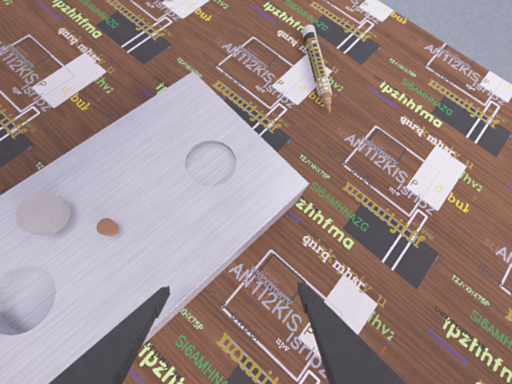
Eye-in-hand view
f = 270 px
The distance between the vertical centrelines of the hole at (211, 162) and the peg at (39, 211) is 11.0 centimeters.
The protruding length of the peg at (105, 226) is 0.7 centimeters.
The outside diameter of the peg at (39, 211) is 2.7 centimeters.
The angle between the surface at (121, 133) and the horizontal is 0 degrees.
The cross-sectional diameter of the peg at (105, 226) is 1.1 centimeters.
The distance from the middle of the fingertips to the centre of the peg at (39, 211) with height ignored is 12.9 centimeters.
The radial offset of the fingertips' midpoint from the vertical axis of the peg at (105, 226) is 8.9 centimeters.
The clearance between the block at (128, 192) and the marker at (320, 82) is 8.8 centimeters.
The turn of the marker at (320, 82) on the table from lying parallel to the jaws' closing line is 84 degrees.
